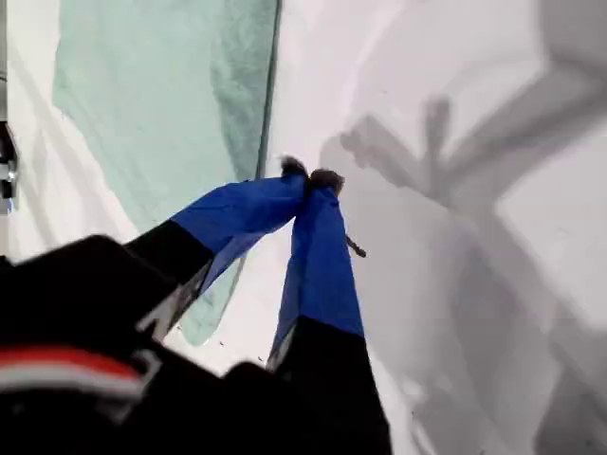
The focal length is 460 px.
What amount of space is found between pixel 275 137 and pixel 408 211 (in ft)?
0.238

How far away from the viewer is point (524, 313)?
13.3 cm

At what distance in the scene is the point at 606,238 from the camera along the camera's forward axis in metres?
0.116

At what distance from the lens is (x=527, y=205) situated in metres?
0.128

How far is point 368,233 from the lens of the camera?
17.2 cm

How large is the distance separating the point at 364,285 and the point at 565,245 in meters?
0.072

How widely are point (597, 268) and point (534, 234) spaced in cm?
1.7

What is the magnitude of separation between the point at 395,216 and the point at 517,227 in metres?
0.042

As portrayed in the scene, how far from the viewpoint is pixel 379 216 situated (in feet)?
0.548

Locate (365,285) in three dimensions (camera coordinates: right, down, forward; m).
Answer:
(0.025, 0.022, 0.177)

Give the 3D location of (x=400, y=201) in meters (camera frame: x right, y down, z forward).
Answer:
(0.034, -0.009, 0.160)

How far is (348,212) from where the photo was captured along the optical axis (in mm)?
177

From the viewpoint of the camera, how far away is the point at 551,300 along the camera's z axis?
128 millimetres

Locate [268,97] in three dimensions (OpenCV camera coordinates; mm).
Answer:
(-13, -55, 198)

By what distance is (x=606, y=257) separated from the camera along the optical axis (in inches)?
4.60

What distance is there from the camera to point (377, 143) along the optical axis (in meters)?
0.163
